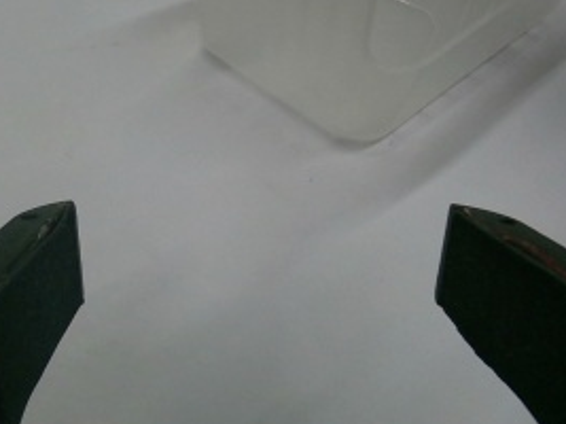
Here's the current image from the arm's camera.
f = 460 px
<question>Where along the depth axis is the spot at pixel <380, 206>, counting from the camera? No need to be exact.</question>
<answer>Close to 21 centimetres.</answer>
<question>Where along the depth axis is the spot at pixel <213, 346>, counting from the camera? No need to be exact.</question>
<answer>Close to 16 centimetres.</answer>
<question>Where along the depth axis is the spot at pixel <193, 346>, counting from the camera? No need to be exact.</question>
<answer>Close to 16 centimetres.</answer>
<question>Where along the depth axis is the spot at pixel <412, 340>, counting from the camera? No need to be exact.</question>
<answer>Close to 18 centimetres.</answer>
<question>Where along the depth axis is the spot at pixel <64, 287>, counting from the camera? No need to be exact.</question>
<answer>Close to 8 centimetres.</answer>
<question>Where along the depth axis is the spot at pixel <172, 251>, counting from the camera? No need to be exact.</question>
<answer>Close to 19 centimetres.</answer>
